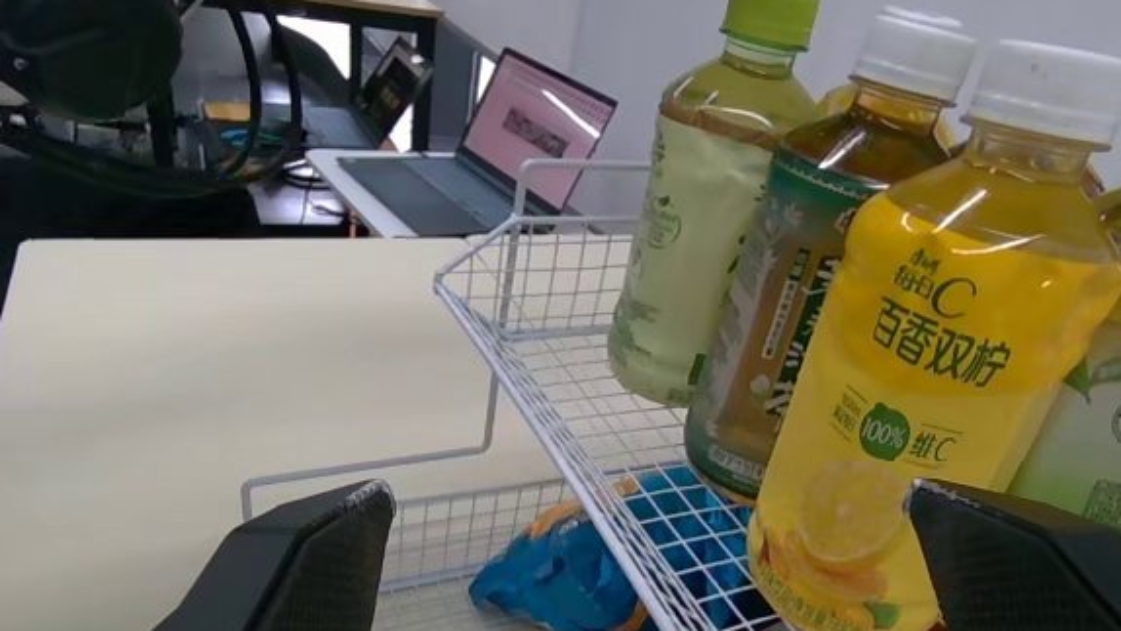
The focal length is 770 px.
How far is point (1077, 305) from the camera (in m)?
0.17
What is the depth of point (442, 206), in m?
1.17
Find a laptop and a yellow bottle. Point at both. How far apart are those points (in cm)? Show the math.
Laptop: pixel (536, 116), depth ≈ 123.9 cm
Yellow bottle: pixel (977, 282), depth ≈ 16.3 cm
Difference across the image ≈ 51.3 cm
Depth difference = 123.9 - 16.3 = 107.6 cm
Straight-line distance = √(difference across the image² + depth difference²) = √(51.3² + 107.6²) = 119.2 cm
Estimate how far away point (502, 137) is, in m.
1.28
